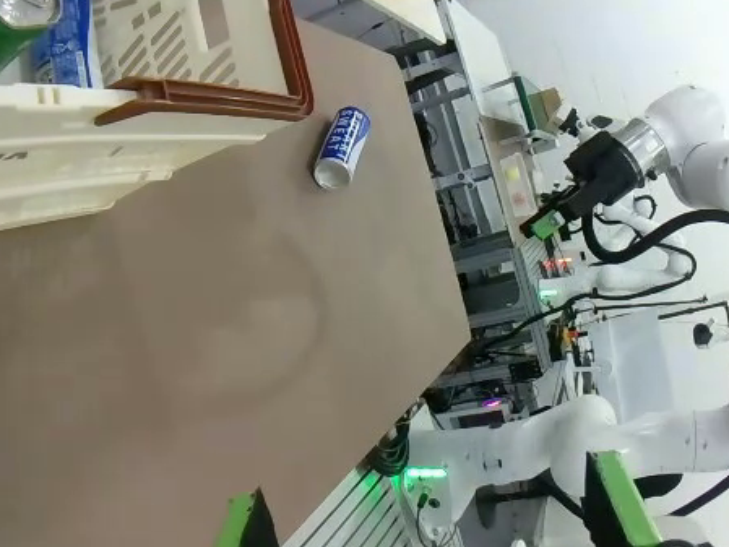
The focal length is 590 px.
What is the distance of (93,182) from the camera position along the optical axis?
1.067 ft

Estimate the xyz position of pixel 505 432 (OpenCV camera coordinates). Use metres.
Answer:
(0.256, 0.290, 1.023)

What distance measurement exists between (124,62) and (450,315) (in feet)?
2.651

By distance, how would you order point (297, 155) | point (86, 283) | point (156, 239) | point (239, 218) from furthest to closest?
point (297, 155)
point (239, 218)
point (156, 239)
point (86, 283)

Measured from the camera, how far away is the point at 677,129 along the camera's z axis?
69.7cm

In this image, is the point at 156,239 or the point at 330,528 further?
the point at 330,528

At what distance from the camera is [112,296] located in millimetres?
434

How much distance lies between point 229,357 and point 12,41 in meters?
0.354

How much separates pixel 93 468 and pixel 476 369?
2.850m

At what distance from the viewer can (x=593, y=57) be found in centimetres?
386.9

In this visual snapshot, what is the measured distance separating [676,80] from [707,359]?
6.569 feet

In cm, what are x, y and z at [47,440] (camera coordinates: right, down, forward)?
(-21.8, 11.0, 35.1)

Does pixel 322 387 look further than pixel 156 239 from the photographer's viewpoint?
Yes

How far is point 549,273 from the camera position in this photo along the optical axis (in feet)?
9.338

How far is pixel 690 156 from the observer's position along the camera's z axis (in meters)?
0.704

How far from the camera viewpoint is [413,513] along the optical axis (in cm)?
104.5

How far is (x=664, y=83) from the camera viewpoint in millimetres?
3656

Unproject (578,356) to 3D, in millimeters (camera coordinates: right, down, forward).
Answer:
(1188, 455, 3096)

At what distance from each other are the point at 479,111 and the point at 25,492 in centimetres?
258.2

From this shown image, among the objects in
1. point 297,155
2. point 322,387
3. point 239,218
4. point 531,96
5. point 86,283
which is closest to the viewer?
point 86,283

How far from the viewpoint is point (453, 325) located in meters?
1.094

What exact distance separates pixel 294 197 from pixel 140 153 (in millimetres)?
395

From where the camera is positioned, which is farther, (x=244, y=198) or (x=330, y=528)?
(x=330, y=528)
